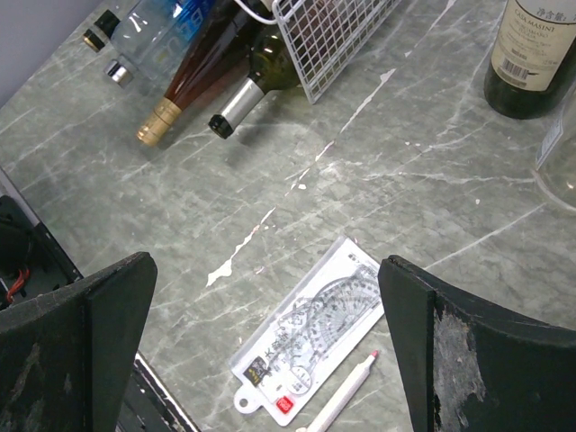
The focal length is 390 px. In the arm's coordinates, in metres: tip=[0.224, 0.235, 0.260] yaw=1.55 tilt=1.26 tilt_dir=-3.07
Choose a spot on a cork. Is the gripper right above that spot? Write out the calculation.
Cork: pixel (166, 112)
Spot straight below the gripper: (348, 325)
Gap right in the image: about -0.202 m
Gap up in the image: about 0.256 m
Image right, in the arm's axes = (cos(yaw), sin(yaw)) = (cos(1.55), sin(1.55)) = (0.021, 1.000)
Image up, in the arm's axes = (-sin(yaw), cos(yaw)) = (-1.000, 0.021)
Move = gap right * image right + gap up * image up = -0.202 * (0.021, 1.000) + 0.256 * (-1.000, 0.021) = (-0.260, -0.197) m
New position = tip + move = (0.224, 0.235) + (-0.260, -0.197) = (-0.036, 0.038) m
Length of the move = sqrt((-0.260)^2 + (-0.197)^2) = 0.326 m
Lined up (within 0.02 m)? 0.326 >= 0.02, so no
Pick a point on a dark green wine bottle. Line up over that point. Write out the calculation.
Dark green wine bottle: pixel (273, 76)
Spot straight below the gripper: (348, 325)
Gap right in the image: about -0.061 m
Gap up in the image: about 0.266 m
Image right, in the arm's axes = (cos(yaw), sin(yaw)) = (cos(1.55), sin(1.55)) = (0.021, 1.000)
Image up, in the arm's axes = (-sin(yaw), cos(yaw)) = (-1.000, 0.021)
Move = gap right * image right + gap up * image up = -0.061 * (0.021, 1.000) + 0.266 * (-1.000, 0.021) = (-0.267, -0.055) m
New position = tip + move = (0.224, 0.235) + (-0.267, -0.055) = (-0.043, 0.180) m
Length of the move = sqrt((-0.267)^2 + (-0.055)^2) = 0.273 m
Lined up already (within 0.02 m)? 0.273 >= 0.02, so no
